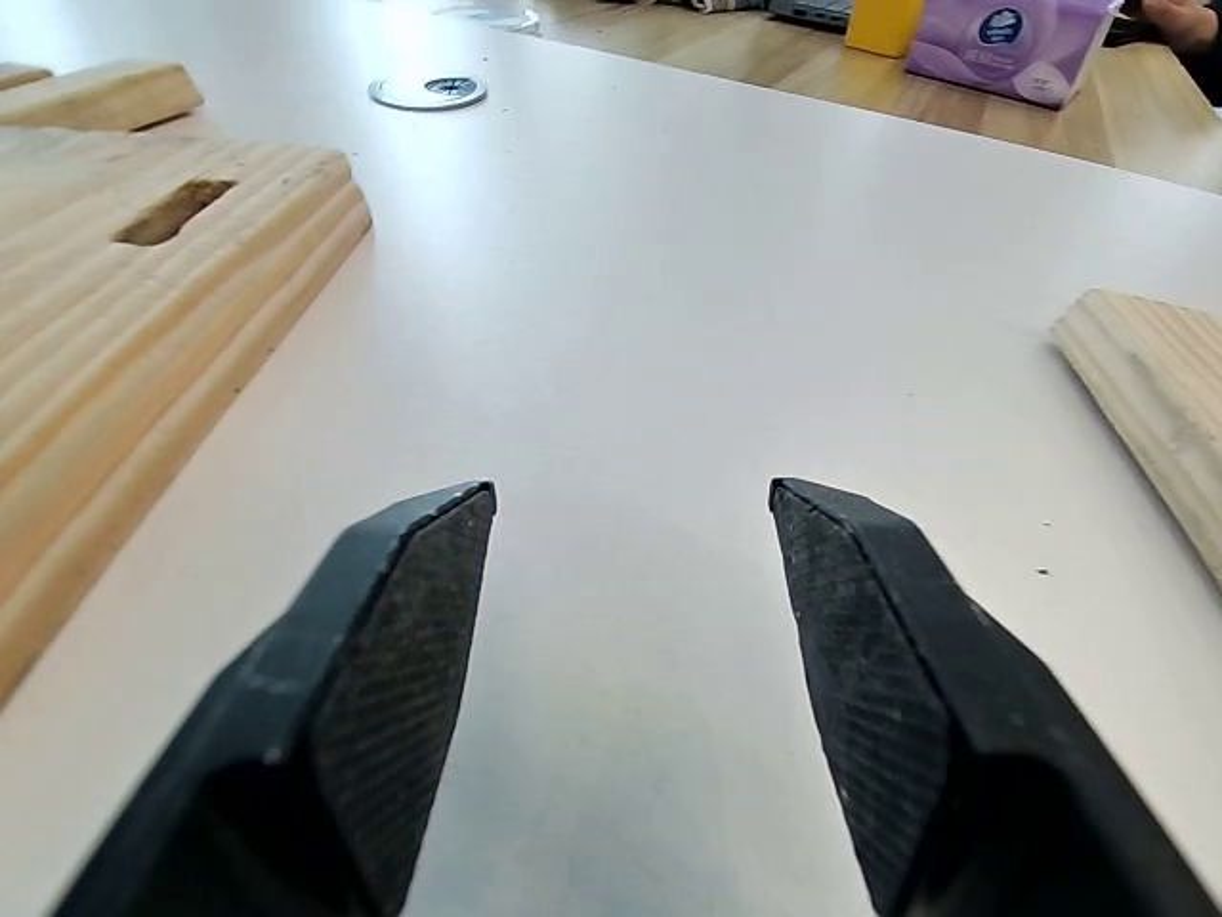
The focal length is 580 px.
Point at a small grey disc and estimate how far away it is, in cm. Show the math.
Location: (443, 94)
Endpoints: (369, 93), (485, 93)
Size in pixels = 485 - 369 = 116 px
Actual size ~ 6.0 cm
Distance = focal length * actual size / size in pixels = 580 * 6.0 / 116 = 30.0 cm
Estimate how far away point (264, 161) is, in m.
0.193
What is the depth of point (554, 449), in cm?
14.4
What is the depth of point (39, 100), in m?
0.225
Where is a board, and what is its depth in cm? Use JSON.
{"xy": [163, 258], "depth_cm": 15.1}
